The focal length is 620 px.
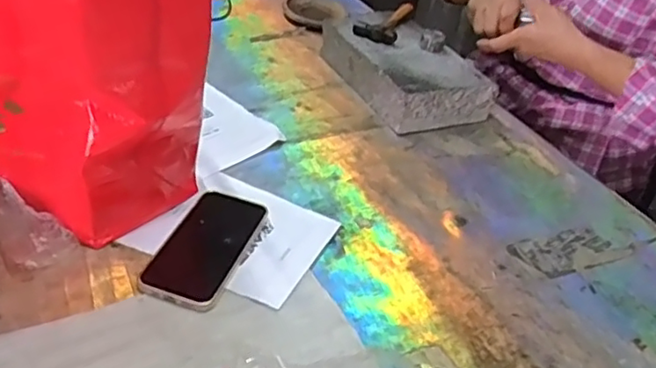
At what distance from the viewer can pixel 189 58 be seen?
0.53 meters

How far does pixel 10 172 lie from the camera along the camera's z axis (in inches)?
22.01

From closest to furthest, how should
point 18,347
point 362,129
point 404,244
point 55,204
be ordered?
point 18,347
point 55,204
point 404,244
point 362,129

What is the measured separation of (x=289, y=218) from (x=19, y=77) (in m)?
0.28

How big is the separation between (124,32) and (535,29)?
56.1cm

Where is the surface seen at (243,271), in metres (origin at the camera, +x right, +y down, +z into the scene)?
(-0.079, 0.081, 0.571)

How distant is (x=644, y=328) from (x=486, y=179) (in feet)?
0.81

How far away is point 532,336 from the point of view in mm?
565

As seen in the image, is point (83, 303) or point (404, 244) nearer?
point (83, 303)

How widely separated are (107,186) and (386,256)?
0.27m

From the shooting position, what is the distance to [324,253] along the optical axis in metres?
0.61

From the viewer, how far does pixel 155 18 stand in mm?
466

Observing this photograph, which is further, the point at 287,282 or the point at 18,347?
the point at 287,282

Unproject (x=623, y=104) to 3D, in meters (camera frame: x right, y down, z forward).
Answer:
(0.355, -0.096, 0.744)

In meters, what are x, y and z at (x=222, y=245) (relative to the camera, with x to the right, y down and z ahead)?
(-0.100, 0.059, 0.585)

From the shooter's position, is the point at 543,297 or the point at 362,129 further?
the point at 362,129

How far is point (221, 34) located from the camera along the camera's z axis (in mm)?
928

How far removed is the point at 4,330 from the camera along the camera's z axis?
48.4 centimetres

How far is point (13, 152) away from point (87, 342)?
18.5 cm

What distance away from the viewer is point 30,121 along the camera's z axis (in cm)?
52.1

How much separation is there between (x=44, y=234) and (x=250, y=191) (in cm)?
20.5

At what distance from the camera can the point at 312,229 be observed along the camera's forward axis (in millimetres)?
627

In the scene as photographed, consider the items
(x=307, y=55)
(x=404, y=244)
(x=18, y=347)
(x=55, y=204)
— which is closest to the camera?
(x=18, y=347)
